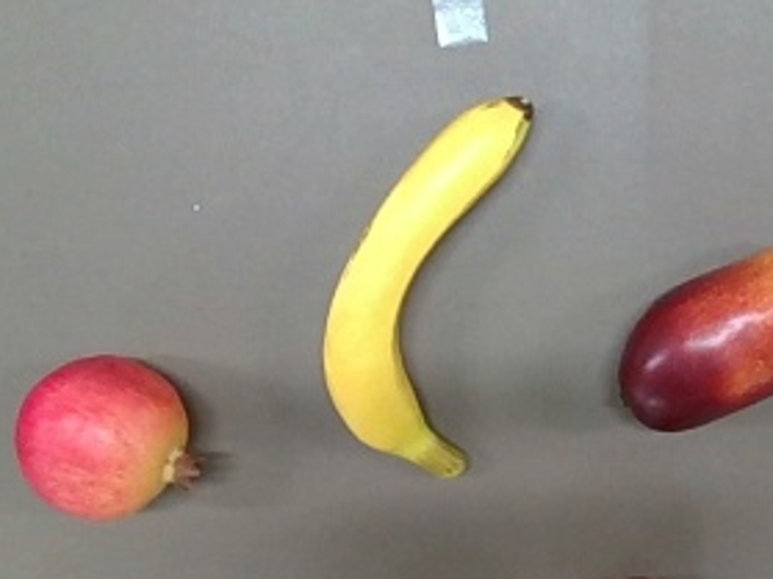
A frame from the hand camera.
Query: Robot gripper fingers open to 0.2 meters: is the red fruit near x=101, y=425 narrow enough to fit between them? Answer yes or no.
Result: Yes
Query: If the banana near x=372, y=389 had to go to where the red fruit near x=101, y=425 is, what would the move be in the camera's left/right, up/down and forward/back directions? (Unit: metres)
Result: Left 0.12 meters / down 0.01 meters / back 0.03 meters
